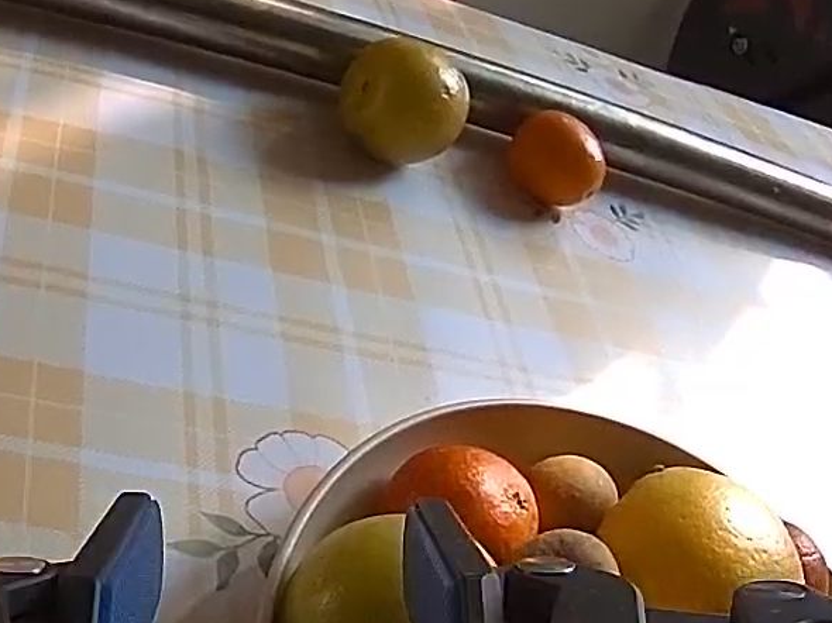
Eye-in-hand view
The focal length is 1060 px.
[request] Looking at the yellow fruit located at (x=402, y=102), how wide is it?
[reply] Approximately 47 mm.
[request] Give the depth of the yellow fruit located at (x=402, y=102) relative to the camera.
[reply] Approximately 370 mm.
